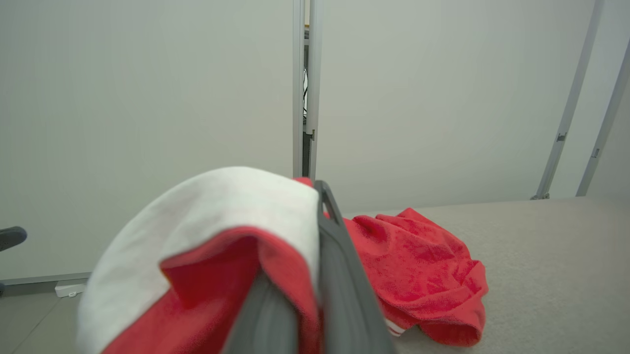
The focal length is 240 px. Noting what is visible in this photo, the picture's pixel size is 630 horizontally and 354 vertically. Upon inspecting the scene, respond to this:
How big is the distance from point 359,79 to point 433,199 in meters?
0.566

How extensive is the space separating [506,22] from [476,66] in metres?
0.165

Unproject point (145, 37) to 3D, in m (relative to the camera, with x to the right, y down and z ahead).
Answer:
(-0.401, -0.333, 0.564)

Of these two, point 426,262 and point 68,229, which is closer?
point 426,262

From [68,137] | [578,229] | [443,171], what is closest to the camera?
[578,229]

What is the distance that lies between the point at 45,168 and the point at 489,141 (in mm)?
1427

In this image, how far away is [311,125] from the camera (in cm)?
73.9

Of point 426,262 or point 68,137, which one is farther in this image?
point 68,137

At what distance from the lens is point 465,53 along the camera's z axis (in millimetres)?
761

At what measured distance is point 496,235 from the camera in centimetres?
43.9

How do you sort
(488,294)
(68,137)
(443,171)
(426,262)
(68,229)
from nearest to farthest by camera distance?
(426,262), (488,294), (68,137), (68,229), (443,171)

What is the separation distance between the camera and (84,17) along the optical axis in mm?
521

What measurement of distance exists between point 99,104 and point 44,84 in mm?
125

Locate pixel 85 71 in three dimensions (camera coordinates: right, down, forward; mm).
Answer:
(-544, -251, 556)

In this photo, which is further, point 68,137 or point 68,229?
point 68,229

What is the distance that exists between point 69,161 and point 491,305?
94.4 cm

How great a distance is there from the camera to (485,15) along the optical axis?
0.726 metres

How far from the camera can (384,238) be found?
0.288 meters

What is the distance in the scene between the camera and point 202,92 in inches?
25.01

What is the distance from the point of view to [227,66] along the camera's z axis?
62.9cm

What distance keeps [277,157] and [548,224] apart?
674 mm

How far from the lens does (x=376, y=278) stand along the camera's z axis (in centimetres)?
25.7

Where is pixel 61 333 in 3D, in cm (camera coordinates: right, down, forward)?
(-69.5, 43.8, 61.9)
